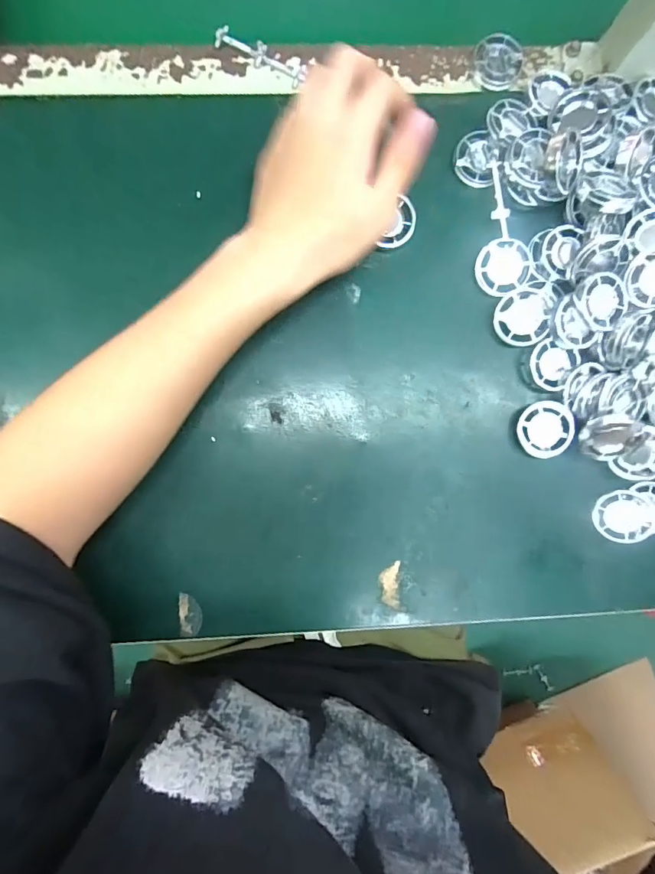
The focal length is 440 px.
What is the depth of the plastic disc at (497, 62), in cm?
33.2
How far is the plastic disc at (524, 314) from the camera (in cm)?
31.7
